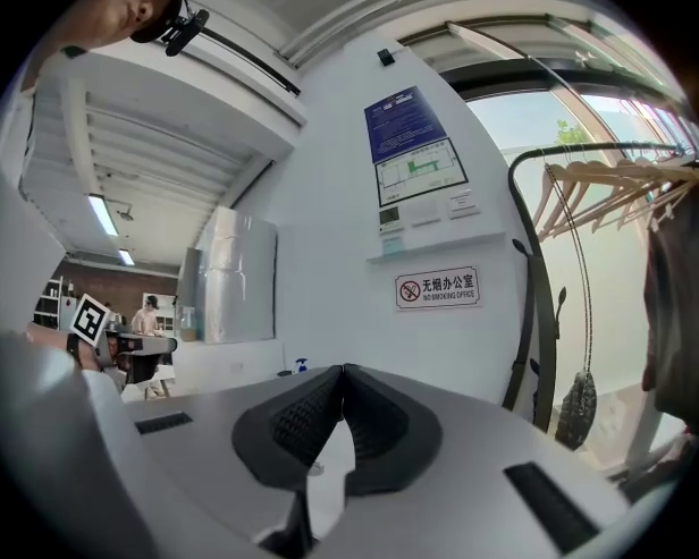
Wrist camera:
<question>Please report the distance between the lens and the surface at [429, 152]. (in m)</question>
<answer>0.497 m</answer>
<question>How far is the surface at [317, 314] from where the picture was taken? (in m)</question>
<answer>0.736 m</answer>
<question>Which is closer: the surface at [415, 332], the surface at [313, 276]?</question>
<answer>The surface at [415, 332]</answer>
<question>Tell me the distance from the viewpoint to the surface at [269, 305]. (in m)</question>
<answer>0.894 m</answer>
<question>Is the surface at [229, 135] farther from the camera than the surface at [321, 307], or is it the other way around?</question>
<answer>The surface at [229, 135]</answer>
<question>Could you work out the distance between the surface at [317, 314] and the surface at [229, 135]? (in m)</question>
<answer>1.428 m</answer>
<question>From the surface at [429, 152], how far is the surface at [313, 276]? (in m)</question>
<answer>0.690 m</answer>
